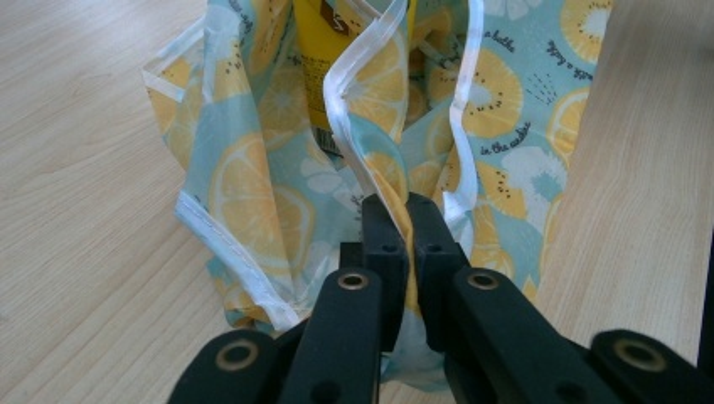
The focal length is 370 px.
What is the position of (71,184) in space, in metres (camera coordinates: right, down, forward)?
(-0.179, -0.011, 0.227)

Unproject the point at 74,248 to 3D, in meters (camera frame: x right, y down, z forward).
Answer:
(-0.158, 0.026, 0.202)

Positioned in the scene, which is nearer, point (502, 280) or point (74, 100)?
point (502, 280)

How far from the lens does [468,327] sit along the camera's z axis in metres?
0.064

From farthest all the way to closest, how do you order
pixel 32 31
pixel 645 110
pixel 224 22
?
1. pixel 32 31
2. pixel 645 110
3. pixel 224 22

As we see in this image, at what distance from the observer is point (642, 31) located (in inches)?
12.40

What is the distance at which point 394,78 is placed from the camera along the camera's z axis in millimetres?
117

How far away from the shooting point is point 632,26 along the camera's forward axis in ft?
1.047

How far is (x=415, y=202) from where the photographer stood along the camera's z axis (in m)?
0.106

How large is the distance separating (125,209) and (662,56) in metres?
0.414

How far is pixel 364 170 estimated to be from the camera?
0.100m

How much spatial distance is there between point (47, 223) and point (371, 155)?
216 millimetres

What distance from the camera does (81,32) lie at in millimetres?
316

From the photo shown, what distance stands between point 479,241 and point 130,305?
0.566 ft

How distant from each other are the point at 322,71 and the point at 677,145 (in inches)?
9.56

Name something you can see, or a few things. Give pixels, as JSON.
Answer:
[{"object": "bag", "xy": [251, 184]}]

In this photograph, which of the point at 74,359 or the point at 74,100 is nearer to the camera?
the point at 74,359

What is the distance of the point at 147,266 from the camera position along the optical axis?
0.645 ft
